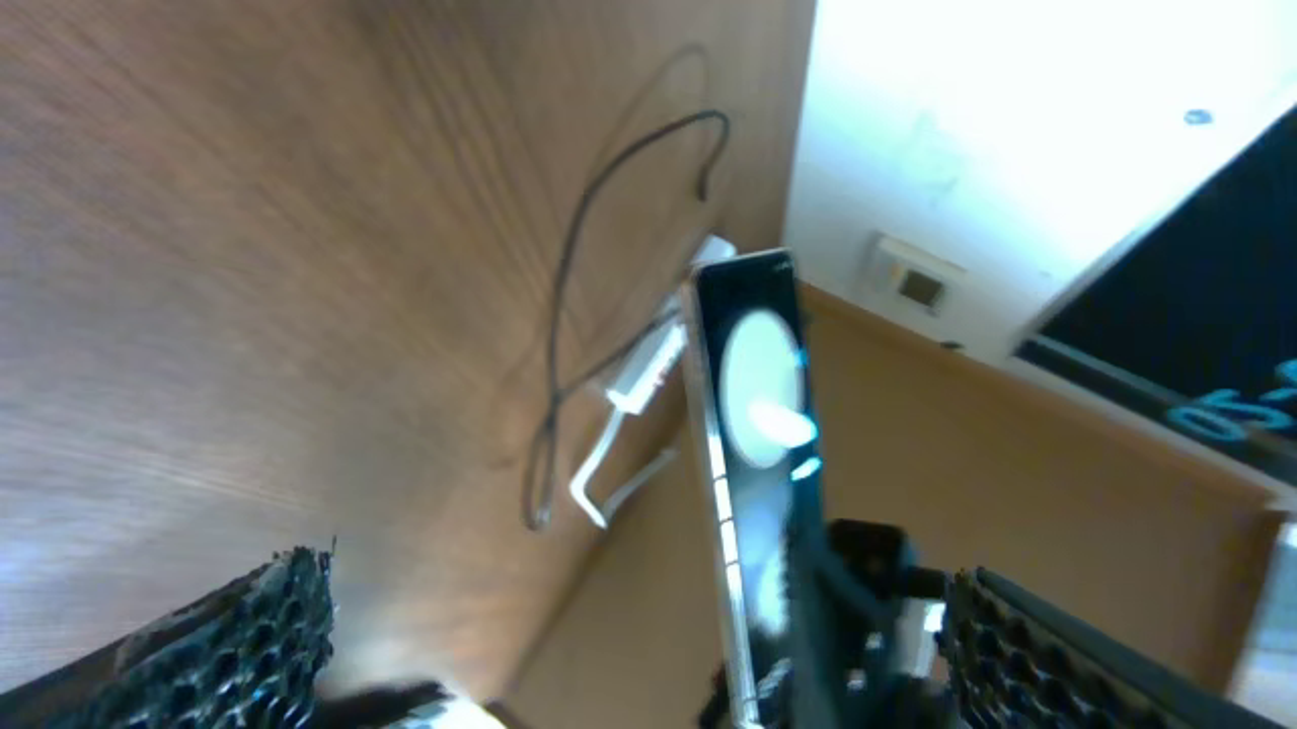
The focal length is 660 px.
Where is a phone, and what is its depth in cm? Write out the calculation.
Pixel: (744, 355)
Opposite edges: (731, 260), (788, 673)
Apparent span = sqrt((788 - 731)**2 + (673 - 260)**2) = 417 px
Real span ~ 15.6 cm
Depth = focal length * real span / apparent span = 660 * 15.6 / 417 = 24.7 cm
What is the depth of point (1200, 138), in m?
0.53
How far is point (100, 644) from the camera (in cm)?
26.0
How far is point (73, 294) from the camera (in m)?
0.19
